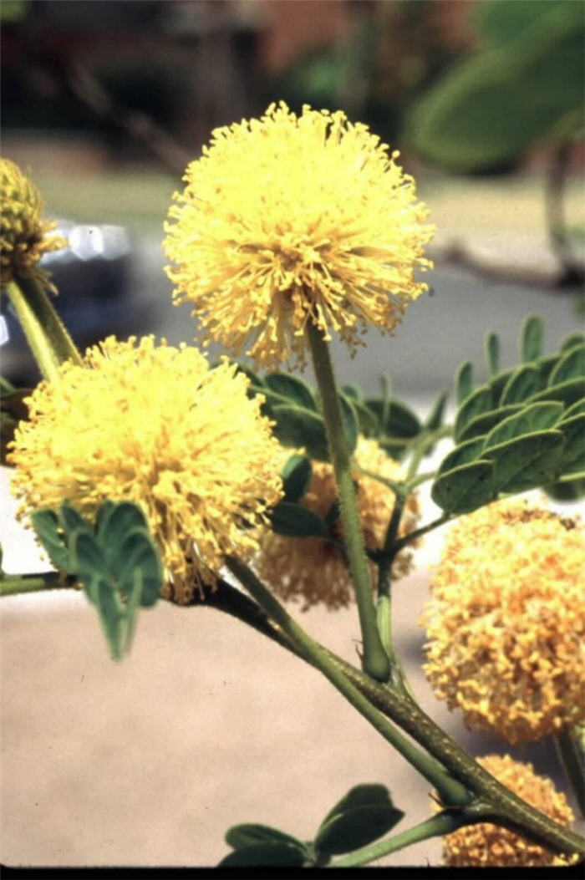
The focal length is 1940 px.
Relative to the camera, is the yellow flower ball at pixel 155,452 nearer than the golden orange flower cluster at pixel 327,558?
Yes.

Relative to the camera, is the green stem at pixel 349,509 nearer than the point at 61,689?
Yes.

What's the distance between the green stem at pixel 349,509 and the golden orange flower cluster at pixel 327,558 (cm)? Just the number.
2.9

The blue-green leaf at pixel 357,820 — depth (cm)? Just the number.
18.6

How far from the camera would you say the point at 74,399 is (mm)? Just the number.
166

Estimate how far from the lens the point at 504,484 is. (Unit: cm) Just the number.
19.0

